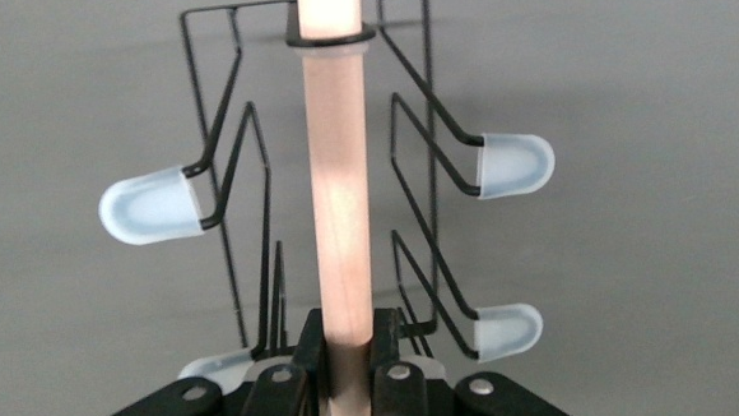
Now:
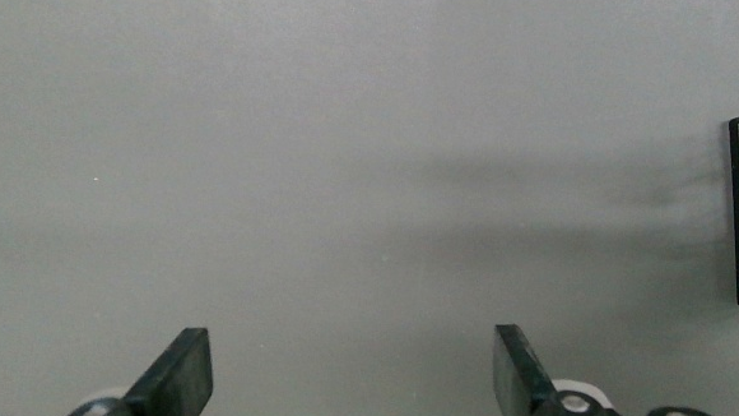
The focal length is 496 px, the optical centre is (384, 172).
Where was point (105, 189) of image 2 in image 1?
hidden
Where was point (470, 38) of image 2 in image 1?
out of view
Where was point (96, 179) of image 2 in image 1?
hidden
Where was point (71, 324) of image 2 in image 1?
[137, 369]
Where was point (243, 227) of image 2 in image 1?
hidden
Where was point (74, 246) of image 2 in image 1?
[134, 275]
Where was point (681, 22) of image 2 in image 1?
out of view
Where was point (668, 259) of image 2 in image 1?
out of view
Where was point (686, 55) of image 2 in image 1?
out of view
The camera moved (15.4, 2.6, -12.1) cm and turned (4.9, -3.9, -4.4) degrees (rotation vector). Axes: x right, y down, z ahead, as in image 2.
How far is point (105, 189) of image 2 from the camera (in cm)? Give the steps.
Same point in image 1: hidden, so can't triangulate
Depth ≈ 53.3 cm
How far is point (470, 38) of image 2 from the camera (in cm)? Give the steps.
Same point in image 1: out of view, so can't triangulate
Depth ≈ 49.3 cm
